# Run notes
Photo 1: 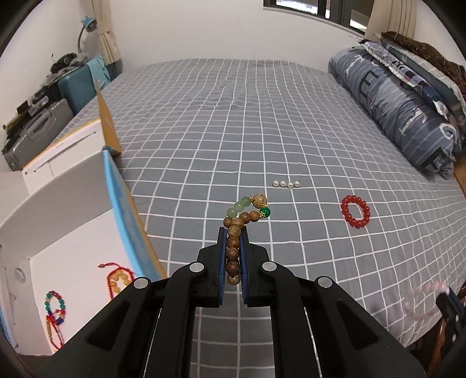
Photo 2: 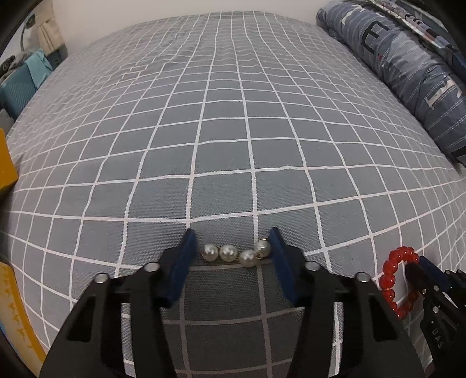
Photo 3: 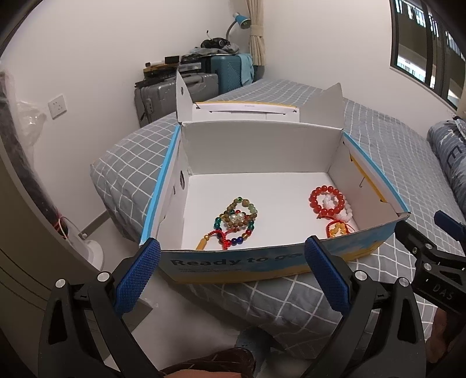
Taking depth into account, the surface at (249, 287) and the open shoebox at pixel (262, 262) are 9 centimeters apart.
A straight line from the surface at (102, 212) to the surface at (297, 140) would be 111 centimeters long.
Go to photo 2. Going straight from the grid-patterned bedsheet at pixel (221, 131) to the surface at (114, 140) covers 12 centimeters.
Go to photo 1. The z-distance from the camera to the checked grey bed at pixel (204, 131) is 46 centimeters.
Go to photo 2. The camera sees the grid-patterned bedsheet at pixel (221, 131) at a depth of 17 centimeters.
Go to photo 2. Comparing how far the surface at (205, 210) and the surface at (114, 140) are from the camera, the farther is the surface at (114, 140).
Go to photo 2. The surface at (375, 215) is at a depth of 12 centimeters.
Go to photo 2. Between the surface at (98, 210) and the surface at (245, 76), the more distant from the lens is the surface at (245, 76).
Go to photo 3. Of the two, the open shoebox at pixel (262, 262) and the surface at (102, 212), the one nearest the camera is the open shoebox at pixel (262, 262).
